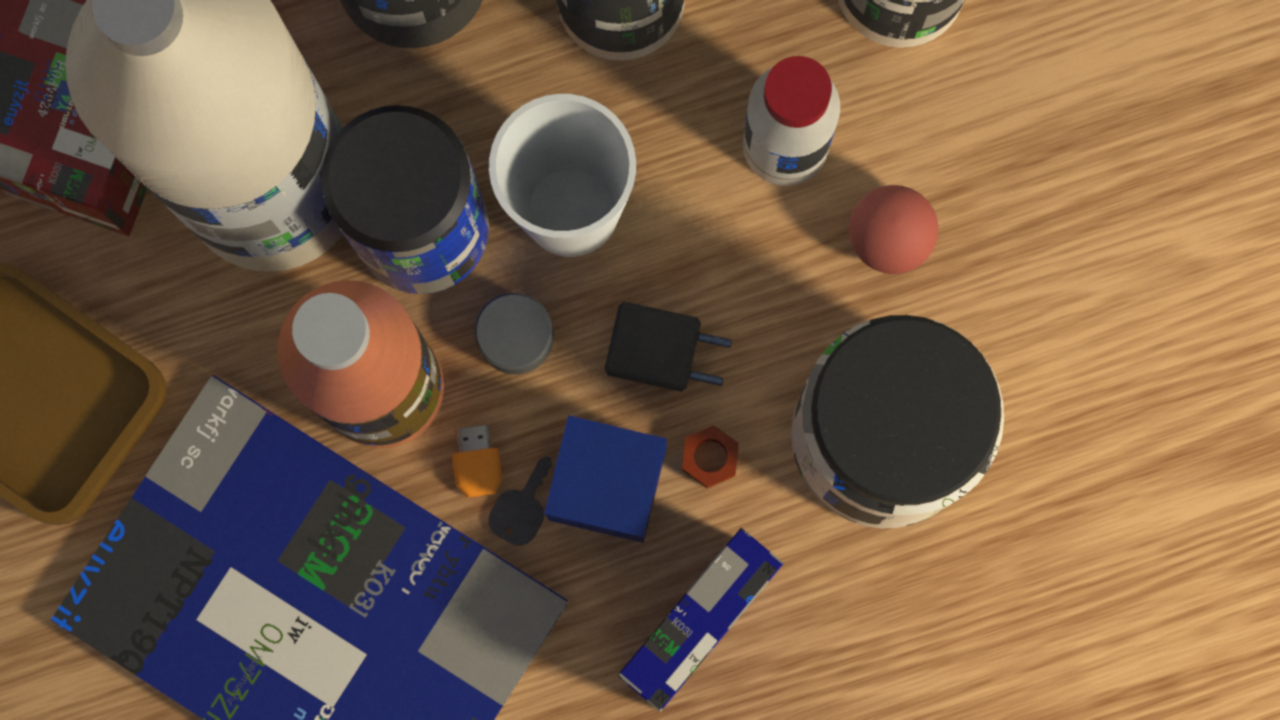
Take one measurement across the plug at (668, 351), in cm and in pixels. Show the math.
True span ≈ 3.6 cm
Edges: (661, 386), (677, 313)
Apparent span = √((677 − 661)² + (386 − 313)²) = 75 px
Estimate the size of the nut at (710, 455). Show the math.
True span ≈ 3.0 cm
Edges: (707, 487), (713, 425)
Apparent span = √((713 − 707)² + (487 − 425)²) = 62 px
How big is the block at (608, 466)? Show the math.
True span ≈ 4.9 cm
Edges: (593, 530), (618, 427)
Apparent span = √((618 − 593)² + (530 − 427)²) = 106 px
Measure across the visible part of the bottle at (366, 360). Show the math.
True span ≈ 5.7 cm
Edges: (315, 412), (409, 317)
Apparent span = √((409 − 315)² + (412 − 317)²) = 134 px
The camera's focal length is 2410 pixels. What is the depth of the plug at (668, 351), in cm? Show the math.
Distance from the camera = focal length × true span ÷ apparent span = 2410 × 3.6 ÷ 75 = 115.7 cm
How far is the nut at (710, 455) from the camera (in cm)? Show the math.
Distance from the camera = focal length × true span ÷ apparent span = 2410 × 3.0 ÷ 62 = 116.6 cm
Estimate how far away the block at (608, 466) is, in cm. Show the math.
Distance from the camera = focal length × true span ÷ apparent span = 2410 × 4.9 ÷ 106 = 111.4 cm
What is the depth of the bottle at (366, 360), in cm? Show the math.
Distance from the camera = focal length × true span ÷ apparent span = 2410 × 5.7 ÷ 134 = 102.5 cm
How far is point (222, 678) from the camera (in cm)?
113.8
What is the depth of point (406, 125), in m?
1.060
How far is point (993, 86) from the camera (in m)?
1.185
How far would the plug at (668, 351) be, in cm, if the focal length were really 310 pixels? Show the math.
Distance from the camera = focal length × true span ÷ apparent span = 310 × 3.6 ÷ 75 = 14.9 cm
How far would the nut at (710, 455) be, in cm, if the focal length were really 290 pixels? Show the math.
Distance from the camera = focal length × true span ÷ apparent span = 290 × 3.0 ÷ 62 = 14.0 cm
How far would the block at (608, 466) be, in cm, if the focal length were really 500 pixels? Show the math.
Distance from the camera = focal length × true span ÷ apparent span = 500 × 4.9 ÷ 106 = 23.1 cm
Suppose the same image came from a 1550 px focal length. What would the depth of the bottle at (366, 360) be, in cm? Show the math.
Distance from the camera = focal length × true span ÷ apparent span = 1550 × 5.7 ÷ 134 = 65.9 cm
